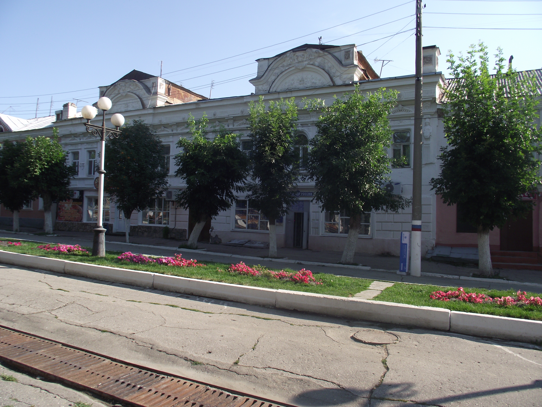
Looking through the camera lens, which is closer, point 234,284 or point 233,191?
point 234,284

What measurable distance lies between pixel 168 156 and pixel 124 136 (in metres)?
4.35

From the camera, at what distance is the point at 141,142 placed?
1917 centimetres

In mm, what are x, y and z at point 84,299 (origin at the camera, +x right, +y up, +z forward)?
(-3974, -2039, 7477)

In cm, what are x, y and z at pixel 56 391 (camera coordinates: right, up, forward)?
(-237, -207, 387)

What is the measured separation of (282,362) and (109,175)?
16.6 metres

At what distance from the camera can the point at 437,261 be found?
574 inches

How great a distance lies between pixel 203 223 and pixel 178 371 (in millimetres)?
13464

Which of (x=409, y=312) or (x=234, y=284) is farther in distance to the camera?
(x=234, y=284)

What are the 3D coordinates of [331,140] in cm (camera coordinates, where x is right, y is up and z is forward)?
(219, 230, 1278)

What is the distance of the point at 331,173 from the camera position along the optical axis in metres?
12.8

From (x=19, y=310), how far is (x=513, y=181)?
43.9 feet

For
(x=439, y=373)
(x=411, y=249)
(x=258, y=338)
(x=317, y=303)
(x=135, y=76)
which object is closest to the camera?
(x=439, y=373)

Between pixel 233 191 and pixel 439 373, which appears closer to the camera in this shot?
pixel 439 373

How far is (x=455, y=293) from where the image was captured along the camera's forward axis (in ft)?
24.1

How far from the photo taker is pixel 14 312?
21.4 feet

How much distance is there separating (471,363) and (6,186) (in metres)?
26.8

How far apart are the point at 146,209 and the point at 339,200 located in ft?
48.1

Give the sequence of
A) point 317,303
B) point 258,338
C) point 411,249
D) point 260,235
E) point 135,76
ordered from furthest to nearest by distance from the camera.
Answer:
point 135,76
point 260,235
point 411,249
point 317,303
point 258,338

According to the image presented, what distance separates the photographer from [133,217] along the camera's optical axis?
952 inches

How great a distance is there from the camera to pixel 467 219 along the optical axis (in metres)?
12.1

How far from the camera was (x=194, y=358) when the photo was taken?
15.3 feet

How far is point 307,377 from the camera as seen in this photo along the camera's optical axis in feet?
13.6
